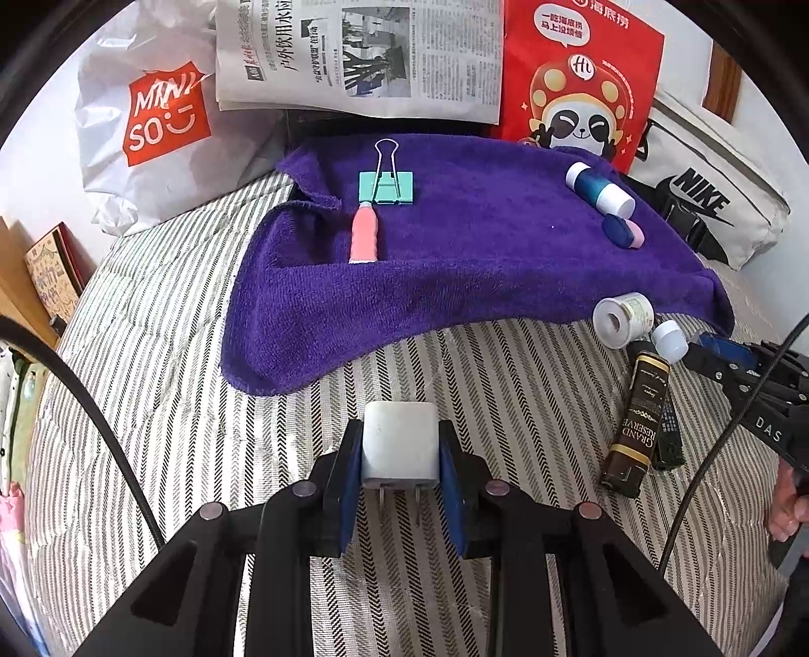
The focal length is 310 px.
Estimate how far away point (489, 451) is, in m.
0.123
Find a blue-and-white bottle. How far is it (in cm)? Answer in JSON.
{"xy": [599, 190], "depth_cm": 22.8}
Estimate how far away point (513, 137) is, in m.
0.267
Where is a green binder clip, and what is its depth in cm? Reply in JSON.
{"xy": [387, 187], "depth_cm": 21.7}
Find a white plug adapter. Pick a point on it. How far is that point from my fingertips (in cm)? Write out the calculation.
Where the fingertips would meet: at (398, 431), depth ≈ 13.1 cm
White plug adapter: at (400, 445), depth ≈ 10.2 cm
Forward = object depth - fingertip depth = 10.2 - 13.1 = -2.9 cm
Right of the fingertips ≈ 0.1 cm
Down from the fingertips ≈ -0.3 cm
Total distance = √(forward² + right² + down²) = √((-2.9)² + 0.1² + (-0.3)²) = 2.9 cm
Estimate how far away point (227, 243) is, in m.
0.207
